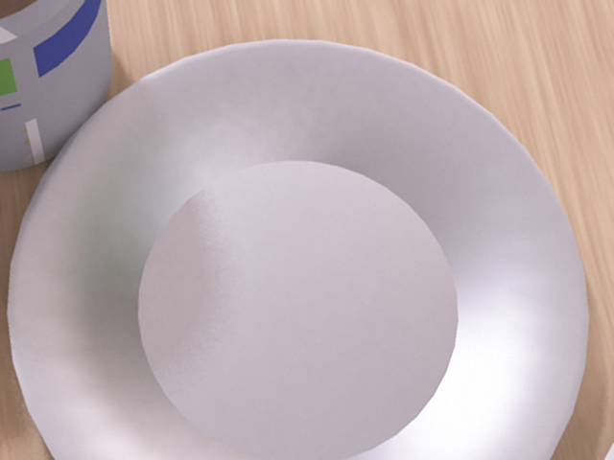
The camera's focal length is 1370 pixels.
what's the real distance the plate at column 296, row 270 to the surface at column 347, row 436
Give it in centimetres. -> 5.8 cm
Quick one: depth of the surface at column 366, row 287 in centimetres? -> 45.3 cm
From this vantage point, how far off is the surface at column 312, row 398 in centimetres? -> 43.7 cm
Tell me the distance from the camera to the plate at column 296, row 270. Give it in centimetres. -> 45.3 cm
